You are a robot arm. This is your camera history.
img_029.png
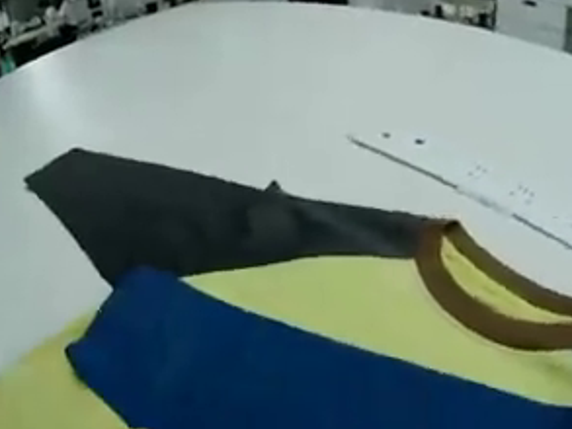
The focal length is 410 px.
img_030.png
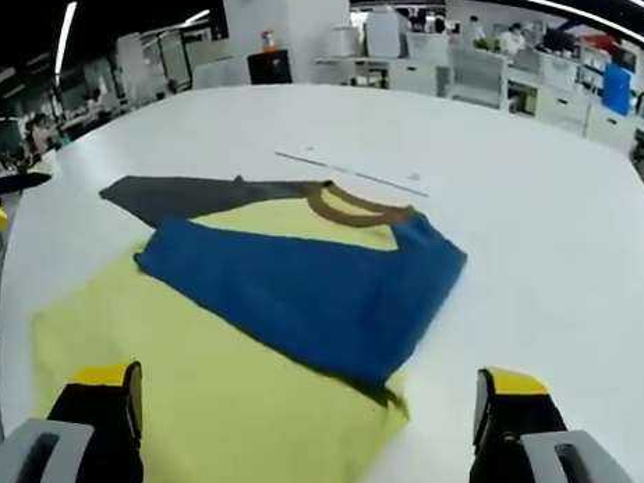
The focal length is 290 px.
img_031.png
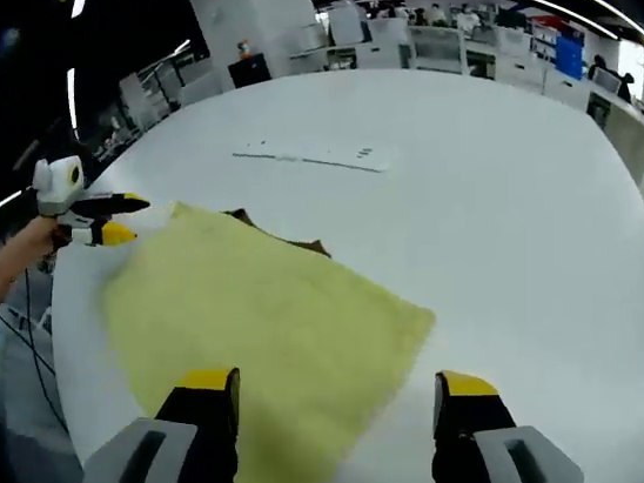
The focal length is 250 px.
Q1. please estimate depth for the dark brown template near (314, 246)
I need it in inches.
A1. 8.5 in

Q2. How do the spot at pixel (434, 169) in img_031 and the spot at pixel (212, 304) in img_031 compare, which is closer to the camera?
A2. the spot at pixel (212, 304) in img_031

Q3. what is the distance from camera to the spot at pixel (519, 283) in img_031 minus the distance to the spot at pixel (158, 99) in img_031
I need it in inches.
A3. -155.1 in

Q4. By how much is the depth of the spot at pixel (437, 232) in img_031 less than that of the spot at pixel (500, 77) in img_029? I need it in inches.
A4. 12.8 in

